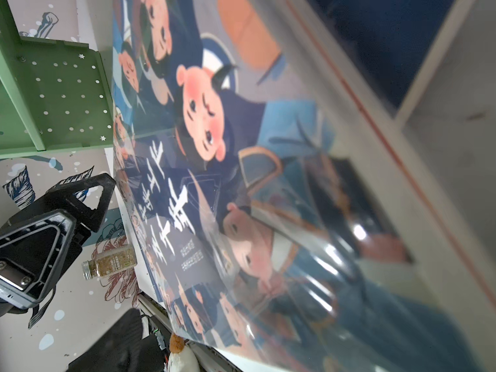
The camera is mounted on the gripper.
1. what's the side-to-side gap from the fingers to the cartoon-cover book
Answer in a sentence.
The left/right displacement of the cartoon-cover book relative to the tool tip is 0.8 centimetres right.
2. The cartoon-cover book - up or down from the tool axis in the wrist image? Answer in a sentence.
In the wrist camera image, pointing straight at the cartoon-cover book requires the gripper to move up.
